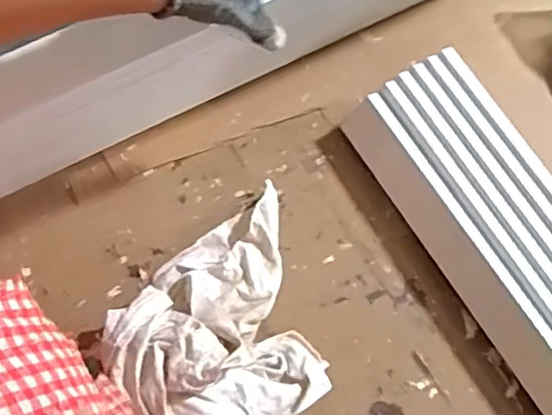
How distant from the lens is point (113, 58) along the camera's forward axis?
47.0 centimetres

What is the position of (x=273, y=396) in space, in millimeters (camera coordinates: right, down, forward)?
(-3, 163, 529)

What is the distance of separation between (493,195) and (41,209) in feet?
1.44

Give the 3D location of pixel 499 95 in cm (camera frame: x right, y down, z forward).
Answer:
(23.5, -11.9, 67.8)

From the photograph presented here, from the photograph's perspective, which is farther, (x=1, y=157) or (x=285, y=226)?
(x=285, y=226)

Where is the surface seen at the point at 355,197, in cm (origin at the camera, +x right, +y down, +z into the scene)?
(7.7, -1.0, 62.5)

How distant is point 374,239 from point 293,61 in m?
0.20

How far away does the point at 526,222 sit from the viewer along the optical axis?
0.59 metres

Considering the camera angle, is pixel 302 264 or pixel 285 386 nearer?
pixel 285 386

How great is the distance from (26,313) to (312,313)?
349 mm

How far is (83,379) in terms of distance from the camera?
0.28 meters

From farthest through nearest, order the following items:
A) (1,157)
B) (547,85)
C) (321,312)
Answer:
(547,85) > (321,312) > (1,157)

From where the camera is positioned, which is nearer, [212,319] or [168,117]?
[212,319]

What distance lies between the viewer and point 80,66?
1.527 feet

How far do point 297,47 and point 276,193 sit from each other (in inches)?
5.86

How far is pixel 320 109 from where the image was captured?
0.65 m

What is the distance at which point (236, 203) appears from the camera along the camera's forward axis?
2.001 ft

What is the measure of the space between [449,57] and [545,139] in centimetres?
14.4

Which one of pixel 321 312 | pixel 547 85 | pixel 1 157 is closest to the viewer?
pixel 1 157

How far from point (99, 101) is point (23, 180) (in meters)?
0.13

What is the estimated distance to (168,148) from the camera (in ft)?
2.04

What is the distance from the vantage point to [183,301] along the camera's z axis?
0.56 metres

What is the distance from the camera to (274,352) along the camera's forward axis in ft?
1.81
